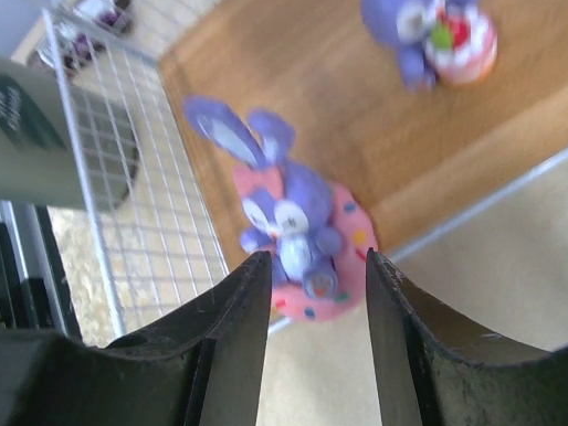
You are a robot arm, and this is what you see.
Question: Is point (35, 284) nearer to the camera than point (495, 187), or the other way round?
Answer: point (495, 187)

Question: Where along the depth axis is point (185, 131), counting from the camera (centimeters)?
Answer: 27.2 cm

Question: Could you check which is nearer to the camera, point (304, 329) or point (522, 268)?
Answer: point (522, 268)

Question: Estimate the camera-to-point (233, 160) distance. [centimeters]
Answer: 24.6 cm

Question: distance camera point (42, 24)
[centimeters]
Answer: 42.2 cm

